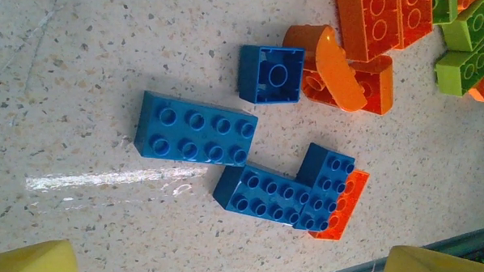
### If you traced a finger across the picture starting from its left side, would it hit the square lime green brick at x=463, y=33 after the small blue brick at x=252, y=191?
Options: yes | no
yes

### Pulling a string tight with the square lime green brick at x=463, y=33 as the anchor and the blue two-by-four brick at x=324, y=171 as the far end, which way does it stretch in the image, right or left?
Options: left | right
left

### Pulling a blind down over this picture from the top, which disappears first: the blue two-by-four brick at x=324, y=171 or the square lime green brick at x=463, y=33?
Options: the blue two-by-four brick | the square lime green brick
the square lime green brick

